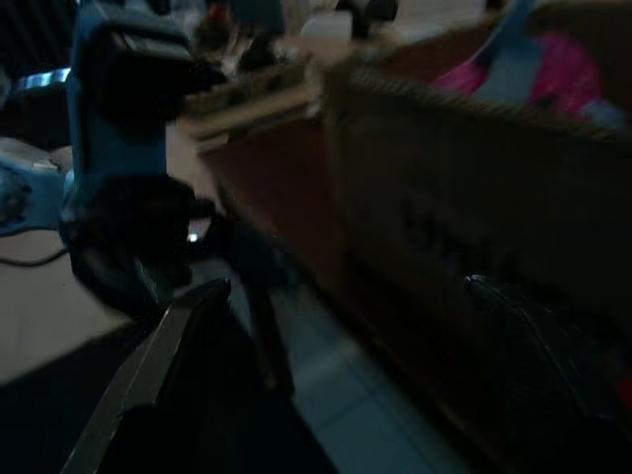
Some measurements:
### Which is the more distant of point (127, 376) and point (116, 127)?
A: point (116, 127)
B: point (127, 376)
A

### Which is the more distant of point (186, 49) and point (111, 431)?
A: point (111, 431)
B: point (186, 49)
B

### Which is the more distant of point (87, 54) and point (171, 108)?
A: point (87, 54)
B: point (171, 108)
B

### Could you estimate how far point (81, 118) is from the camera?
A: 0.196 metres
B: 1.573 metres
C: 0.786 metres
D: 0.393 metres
A

